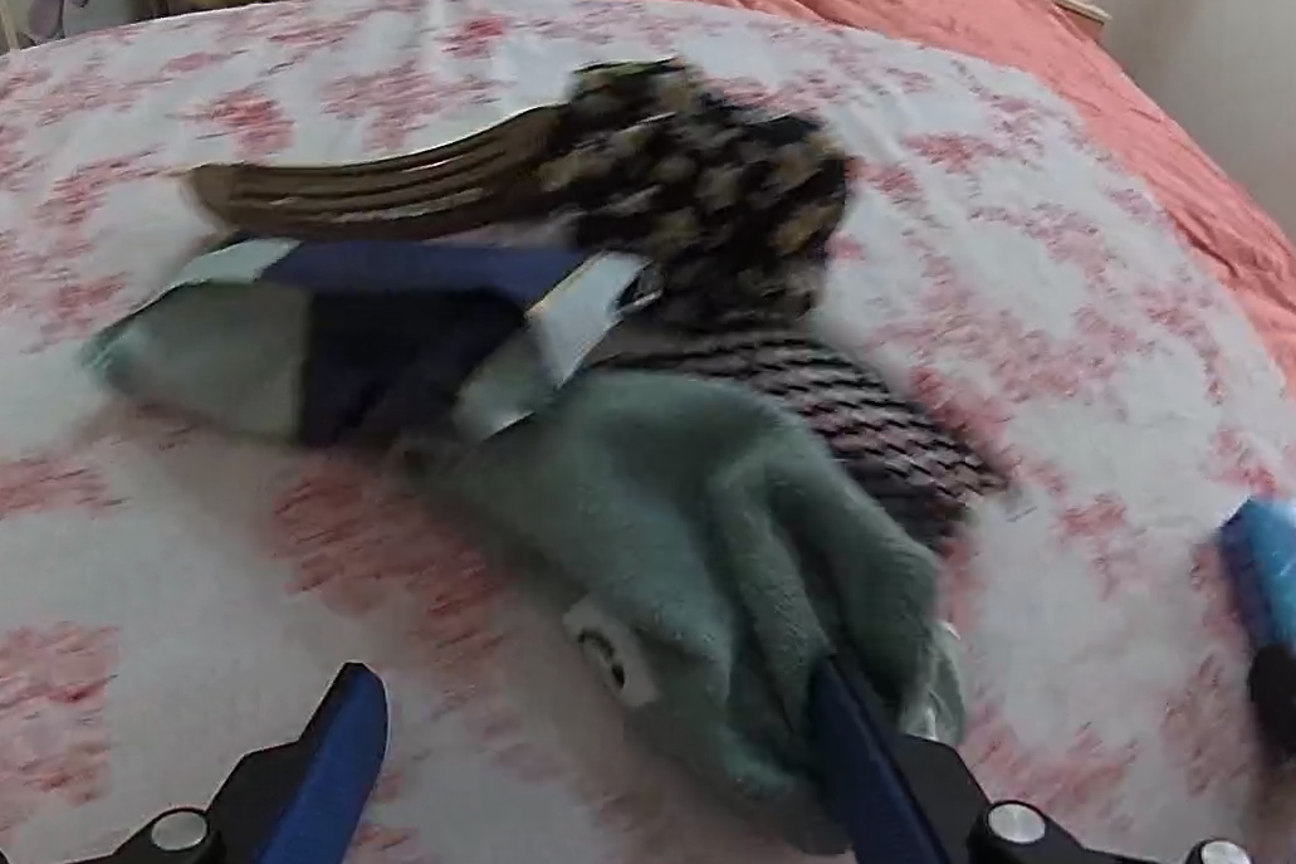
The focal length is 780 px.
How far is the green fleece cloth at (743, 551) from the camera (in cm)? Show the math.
Actual size ≈ 5.1 cm
Edges: (605, 681), (837, 465)
Apparent size = √((837 - 605)² + (681 - 465)²) = 317 px
Depth = focal length × actual size / apparent size = 780 × 5.1 / 317 = 12.5 cm
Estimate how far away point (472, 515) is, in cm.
14.7
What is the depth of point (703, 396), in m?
0.12
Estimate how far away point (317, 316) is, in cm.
13.9
